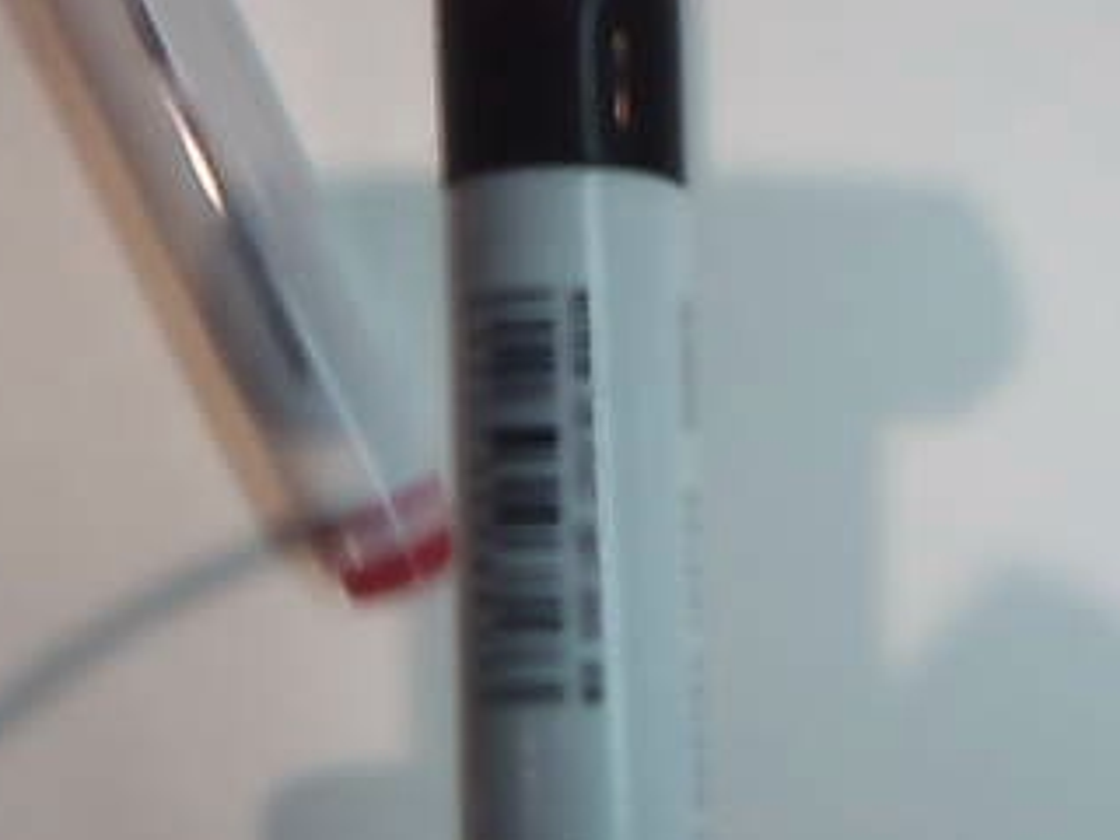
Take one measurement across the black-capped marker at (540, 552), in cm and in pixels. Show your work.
Real span ≈ 1.4 cm
Edges: (459, 555), (687, 547)
Span in the image = √((687 - 459)² + (555 - 547)²) = 228 px
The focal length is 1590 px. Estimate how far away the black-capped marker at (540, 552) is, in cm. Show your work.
Distance = focal length · real span / span in the image = 1590 · 1.4 / 228 = 9.8 cm
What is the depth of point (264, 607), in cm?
18.4
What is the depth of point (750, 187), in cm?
18.6
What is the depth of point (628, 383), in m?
0.093
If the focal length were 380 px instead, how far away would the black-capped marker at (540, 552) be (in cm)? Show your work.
Distance = focal length · real span / span in the image = 380 · 1.4 / 228 = 2.3 cm
